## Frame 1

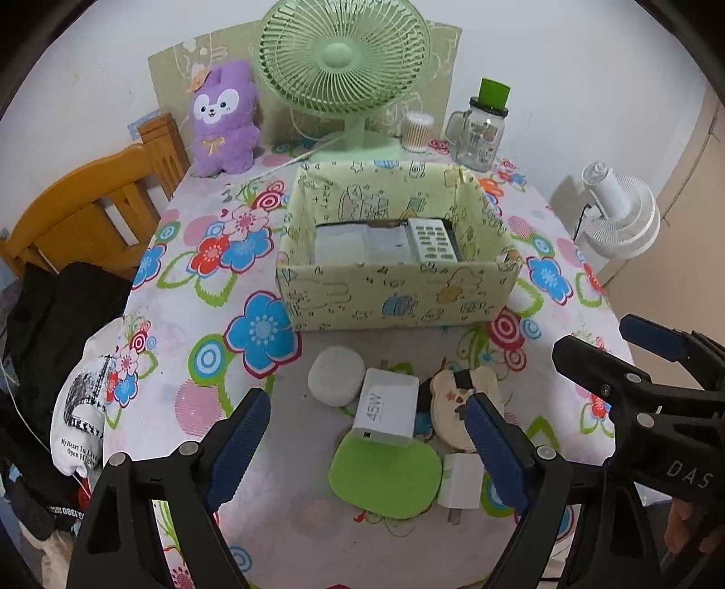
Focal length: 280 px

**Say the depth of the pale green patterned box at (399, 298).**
Approximately 222 mm.

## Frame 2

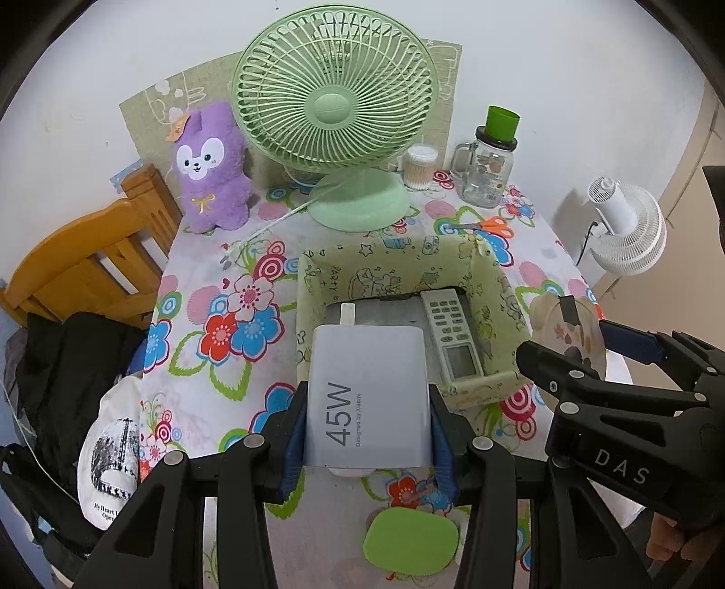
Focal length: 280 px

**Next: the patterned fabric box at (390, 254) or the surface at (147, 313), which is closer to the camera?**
The nearer one is the patterned fabric box at (390, 254).

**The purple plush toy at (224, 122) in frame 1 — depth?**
Approximately 336 mm.

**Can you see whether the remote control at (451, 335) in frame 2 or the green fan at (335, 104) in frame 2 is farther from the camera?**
My answer is the remote control.

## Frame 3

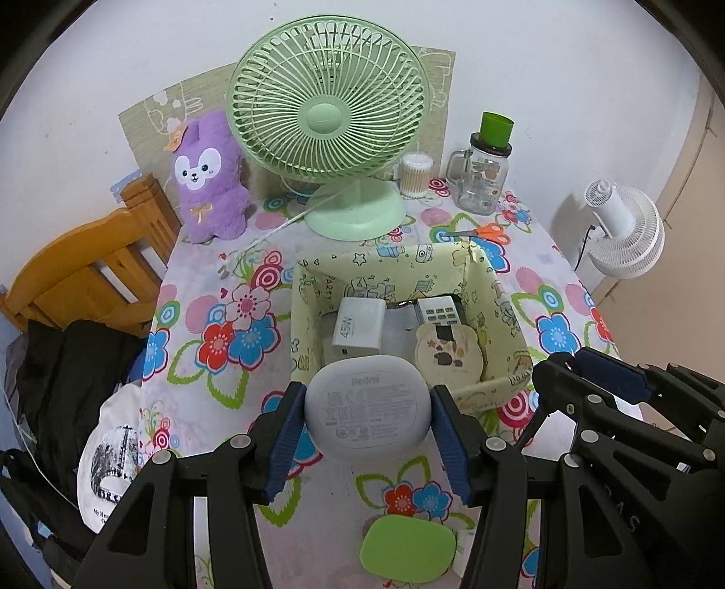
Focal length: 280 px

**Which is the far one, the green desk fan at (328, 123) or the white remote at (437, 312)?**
The white remote, it's more distant.

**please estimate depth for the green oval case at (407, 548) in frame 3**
The green oval case at (407, 548) in frame 3 sits about 195 mm away.

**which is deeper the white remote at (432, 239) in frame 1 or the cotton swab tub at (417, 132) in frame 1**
the cotton swab tub

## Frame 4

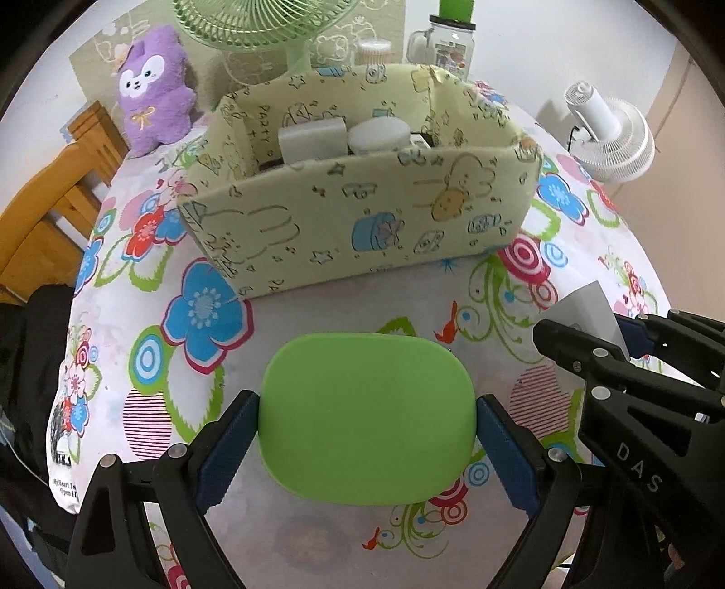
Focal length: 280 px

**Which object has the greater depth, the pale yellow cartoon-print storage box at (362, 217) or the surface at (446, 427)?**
The pale yellow cartoon-print storage box at (362, 217) is deeper.

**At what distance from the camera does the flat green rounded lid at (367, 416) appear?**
It's about 104 mm away.

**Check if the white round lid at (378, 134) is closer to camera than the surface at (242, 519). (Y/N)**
N

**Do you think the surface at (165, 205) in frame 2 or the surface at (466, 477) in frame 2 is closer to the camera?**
The surface at (466, 477) in frame 2 sits closer.

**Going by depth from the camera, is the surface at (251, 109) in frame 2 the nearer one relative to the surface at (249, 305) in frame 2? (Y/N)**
Y

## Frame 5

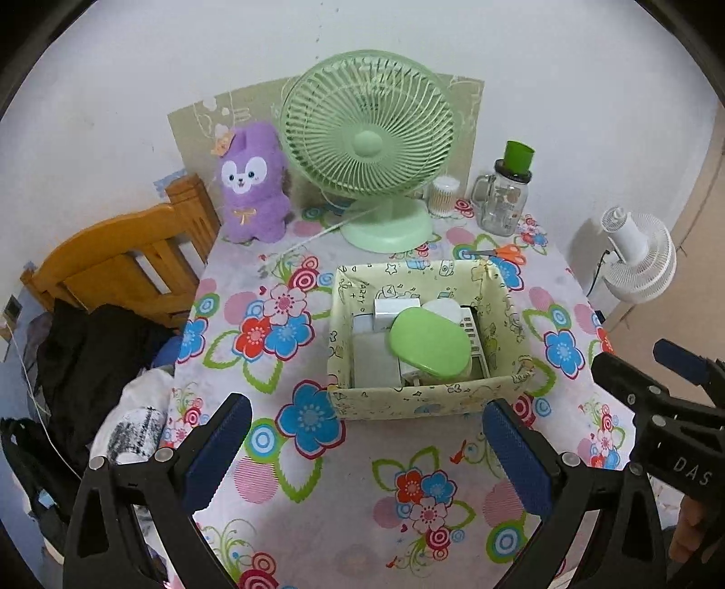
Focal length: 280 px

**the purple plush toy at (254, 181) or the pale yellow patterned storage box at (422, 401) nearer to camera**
It's the pale yellow patterned storage box.

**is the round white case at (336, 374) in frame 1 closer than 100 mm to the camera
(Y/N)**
N

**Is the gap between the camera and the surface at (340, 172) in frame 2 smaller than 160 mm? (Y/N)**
N

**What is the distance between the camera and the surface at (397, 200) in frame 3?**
I'd estimate 448 mm.

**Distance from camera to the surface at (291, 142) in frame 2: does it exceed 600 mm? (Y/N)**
N

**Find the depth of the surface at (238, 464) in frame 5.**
The depth is 275 mm.

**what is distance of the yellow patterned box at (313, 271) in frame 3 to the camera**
Roughly 273 mm.

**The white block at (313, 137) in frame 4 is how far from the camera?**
The camera is 187 mm from the white block at (313, 137) in frame 4.

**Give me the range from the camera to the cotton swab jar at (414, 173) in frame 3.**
434 mm or so.

